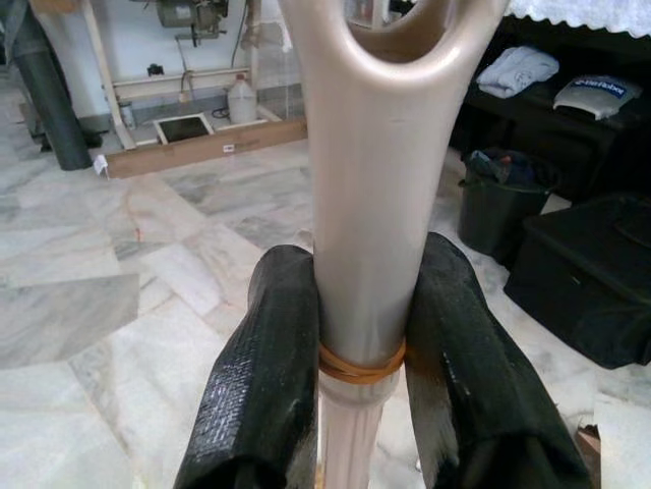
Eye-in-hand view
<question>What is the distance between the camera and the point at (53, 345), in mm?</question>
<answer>approx. 1028mm</answer>
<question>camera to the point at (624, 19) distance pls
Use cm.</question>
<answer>approx. 115.2cm</answer>
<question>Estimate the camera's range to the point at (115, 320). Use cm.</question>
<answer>approx. 110.0cm</answer>
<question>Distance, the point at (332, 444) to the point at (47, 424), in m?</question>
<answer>approx. 1.020m</answer>
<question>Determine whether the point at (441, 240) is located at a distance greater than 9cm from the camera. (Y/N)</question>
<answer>Y</answer>
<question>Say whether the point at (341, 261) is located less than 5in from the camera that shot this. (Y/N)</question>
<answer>Y</answer>
